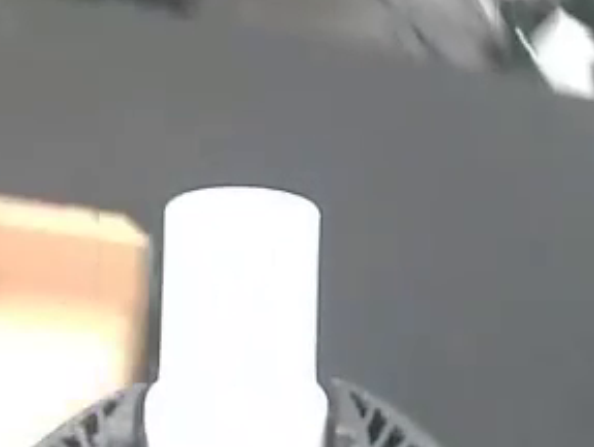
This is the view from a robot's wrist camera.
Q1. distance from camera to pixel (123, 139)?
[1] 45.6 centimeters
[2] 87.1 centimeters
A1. 1

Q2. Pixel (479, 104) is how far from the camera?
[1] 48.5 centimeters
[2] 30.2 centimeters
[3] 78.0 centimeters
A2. 1

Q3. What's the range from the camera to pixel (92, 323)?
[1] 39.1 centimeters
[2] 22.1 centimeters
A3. 1

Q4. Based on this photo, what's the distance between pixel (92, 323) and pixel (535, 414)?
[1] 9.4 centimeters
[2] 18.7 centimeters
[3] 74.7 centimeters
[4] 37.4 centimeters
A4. 2

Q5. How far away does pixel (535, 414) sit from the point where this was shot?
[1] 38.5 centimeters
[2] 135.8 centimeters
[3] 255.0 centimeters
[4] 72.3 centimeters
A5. 1

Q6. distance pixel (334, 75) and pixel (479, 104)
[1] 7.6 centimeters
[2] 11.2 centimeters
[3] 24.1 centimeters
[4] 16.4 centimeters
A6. 1

